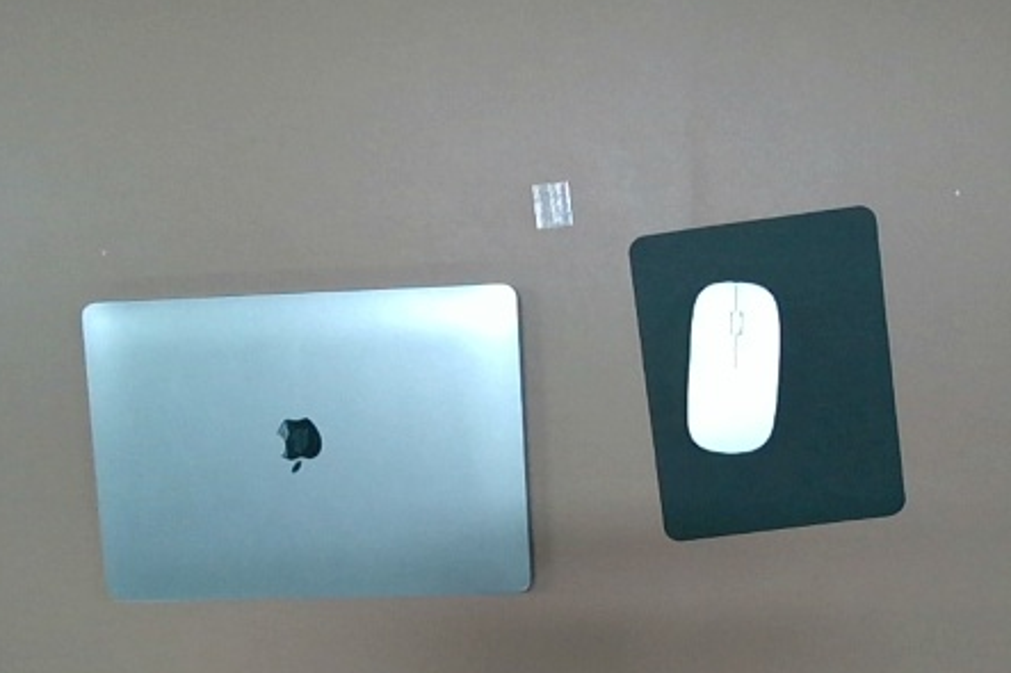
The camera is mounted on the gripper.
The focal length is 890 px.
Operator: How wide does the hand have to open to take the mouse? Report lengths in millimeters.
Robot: The mouse: about 59 mm.
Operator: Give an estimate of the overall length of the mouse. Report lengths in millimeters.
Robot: It's about 115 mm long.
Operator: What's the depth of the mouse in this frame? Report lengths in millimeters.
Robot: The depth is 595 mm.
